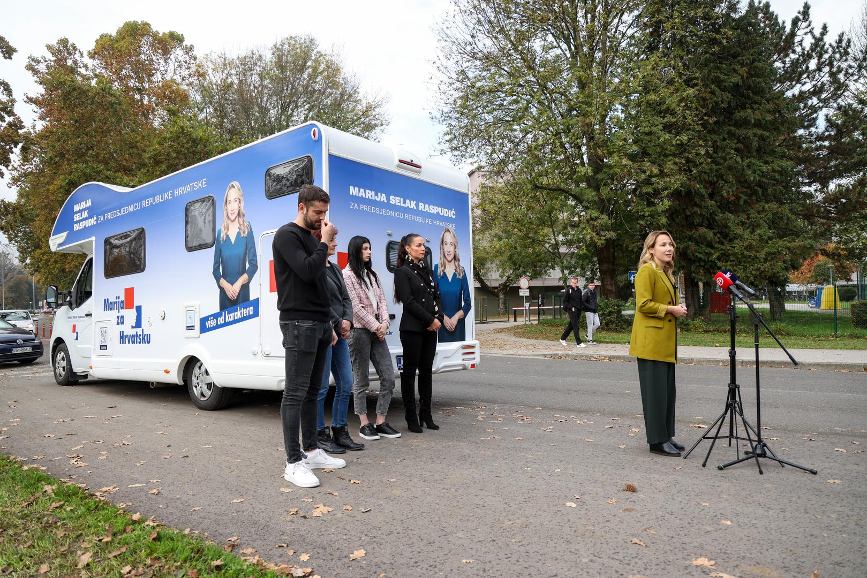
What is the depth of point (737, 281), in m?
4.766
